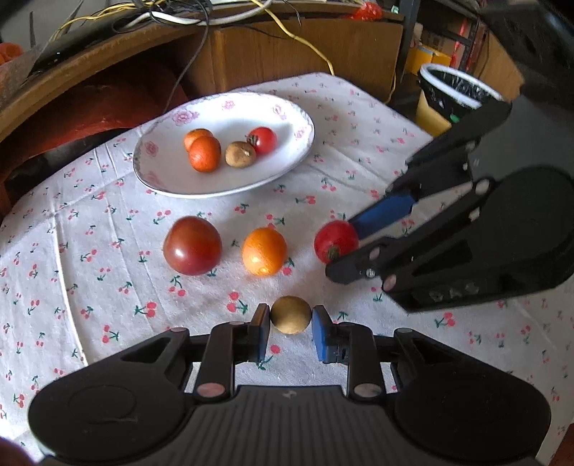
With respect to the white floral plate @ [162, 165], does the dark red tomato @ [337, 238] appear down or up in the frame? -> Down
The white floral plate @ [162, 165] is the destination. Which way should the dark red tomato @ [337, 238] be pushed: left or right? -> Left
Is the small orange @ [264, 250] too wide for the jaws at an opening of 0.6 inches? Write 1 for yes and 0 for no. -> 1
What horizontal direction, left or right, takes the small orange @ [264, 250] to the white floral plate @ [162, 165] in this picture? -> Left
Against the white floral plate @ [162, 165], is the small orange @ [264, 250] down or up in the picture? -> Down
